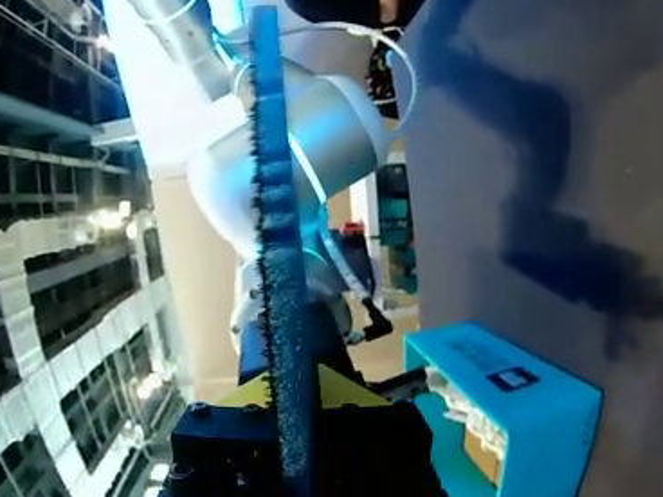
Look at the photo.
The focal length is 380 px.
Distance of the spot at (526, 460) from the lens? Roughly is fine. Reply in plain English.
From where the picture was taken, the spot at (526, 460) is about 13 in away.
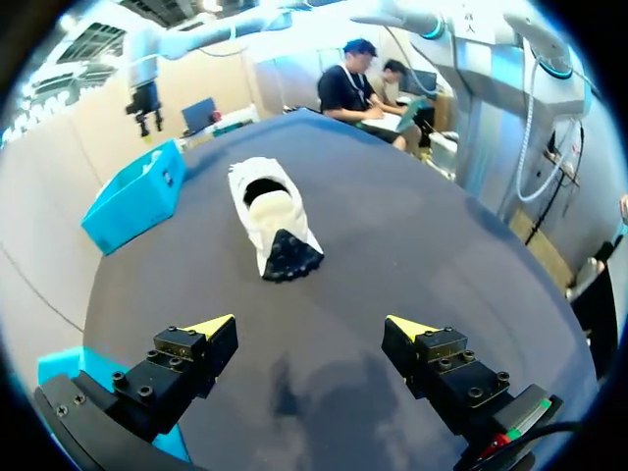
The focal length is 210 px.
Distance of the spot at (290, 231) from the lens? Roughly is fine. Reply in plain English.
From where the picture was taken, the spot at (290, 231) is about 9 in away.
